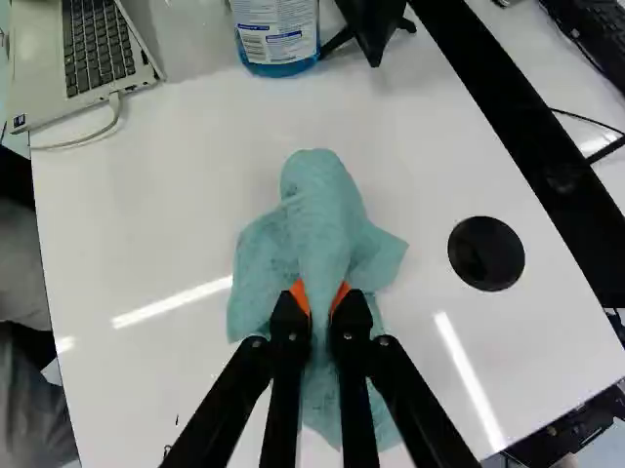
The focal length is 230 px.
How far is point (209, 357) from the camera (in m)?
0.246
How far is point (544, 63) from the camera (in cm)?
31.7
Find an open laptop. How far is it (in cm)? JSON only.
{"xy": [93, 49], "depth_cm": 32.1}
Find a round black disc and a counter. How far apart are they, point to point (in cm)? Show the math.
Round black disc: at (486, 253), depth ≈ 26.8 cm
Counter: at (145, 234), depth ≈ 27.6 cm
Difference across the image ≈ 40.0 cm
Depth difference = 27.6 - 26.8 = 0.8 cm
Total distance = √(difference across the image² + depth difference²) = √(40.0² + 0.8²) = 40.0 cm
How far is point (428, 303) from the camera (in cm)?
25.7
